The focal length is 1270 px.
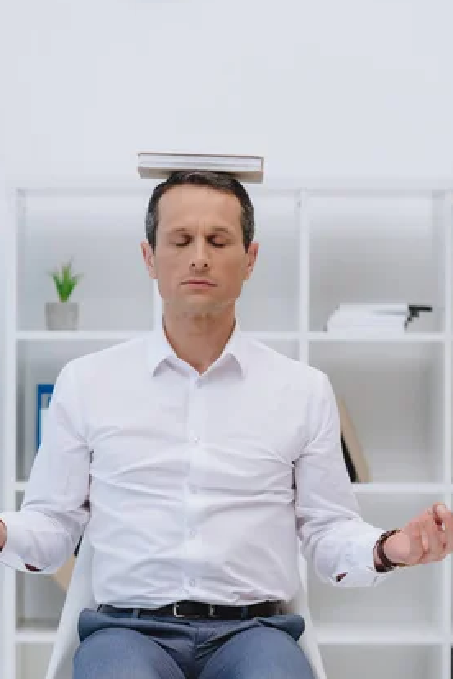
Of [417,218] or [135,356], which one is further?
[417,218]

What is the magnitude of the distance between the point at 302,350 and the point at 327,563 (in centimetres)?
122

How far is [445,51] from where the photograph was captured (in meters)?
3.70

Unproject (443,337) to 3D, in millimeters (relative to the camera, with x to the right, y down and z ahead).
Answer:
(576, -6, 3384)

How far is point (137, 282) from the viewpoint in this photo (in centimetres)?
366

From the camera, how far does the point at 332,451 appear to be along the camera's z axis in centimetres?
228

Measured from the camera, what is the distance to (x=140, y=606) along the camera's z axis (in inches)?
85.6

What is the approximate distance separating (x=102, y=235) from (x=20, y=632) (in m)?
1.14

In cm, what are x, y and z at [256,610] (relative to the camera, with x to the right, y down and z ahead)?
(5, 47, 219)

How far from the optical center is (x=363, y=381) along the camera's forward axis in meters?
3.65

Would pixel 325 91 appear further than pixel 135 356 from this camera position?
Yes

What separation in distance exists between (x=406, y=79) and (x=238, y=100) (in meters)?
0.49

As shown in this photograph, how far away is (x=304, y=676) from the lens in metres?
2.00

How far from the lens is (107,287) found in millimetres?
3658

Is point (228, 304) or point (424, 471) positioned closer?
point (228, 304)

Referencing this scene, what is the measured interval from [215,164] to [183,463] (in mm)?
556

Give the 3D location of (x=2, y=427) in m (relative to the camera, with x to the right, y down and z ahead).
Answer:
(-0.64, 0.25, 3.64)

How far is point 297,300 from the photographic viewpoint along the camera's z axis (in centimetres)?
352

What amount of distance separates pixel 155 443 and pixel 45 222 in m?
1.56

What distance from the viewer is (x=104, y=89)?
3669 mm

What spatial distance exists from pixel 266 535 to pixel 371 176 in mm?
1626
